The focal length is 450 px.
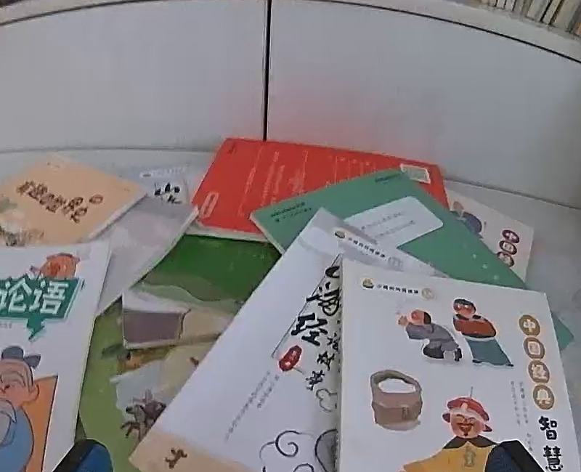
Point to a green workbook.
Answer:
[370,224]

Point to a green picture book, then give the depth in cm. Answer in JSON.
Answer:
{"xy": [139, 383], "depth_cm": 9.4}

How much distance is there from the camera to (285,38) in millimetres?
152

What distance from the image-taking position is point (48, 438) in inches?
3.12

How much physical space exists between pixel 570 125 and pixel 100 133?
196 mm

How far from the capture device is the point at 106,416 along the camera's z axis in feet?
0.282

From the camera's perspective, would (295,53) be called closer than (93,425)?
No

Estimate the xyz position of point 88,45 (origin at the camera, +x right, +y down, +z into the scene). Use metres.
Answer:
(-0.078, -0.078, 0.154)

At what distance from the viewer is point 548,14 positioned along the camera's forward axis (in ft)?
0.474

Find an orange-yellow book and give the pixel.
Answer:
(51, 202)

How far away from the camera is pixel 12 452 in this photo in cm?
7.6

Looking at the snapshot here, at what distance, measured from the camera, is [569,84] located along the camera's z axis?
0.146 metres

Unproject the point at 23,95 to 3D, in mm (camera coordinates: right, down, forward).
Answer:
(-115, -66, 167)

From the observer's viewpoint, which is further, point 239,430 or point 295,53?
point 295,53

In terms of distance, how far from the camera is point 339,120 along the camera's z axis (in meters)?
0.170

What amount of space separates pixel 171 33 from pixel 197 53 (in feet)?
0.042

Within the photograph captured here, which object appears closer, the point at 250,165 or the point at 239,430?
the point at 239,430

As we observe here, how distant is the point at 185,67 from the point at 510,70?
0.121 meters

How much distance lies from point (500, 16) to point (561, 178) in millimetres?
78

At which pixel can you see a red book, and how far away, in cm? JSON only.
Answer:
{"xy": [262, 180], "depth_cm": 15.4}

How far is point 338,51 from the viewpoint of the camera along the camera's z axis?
0.503ft
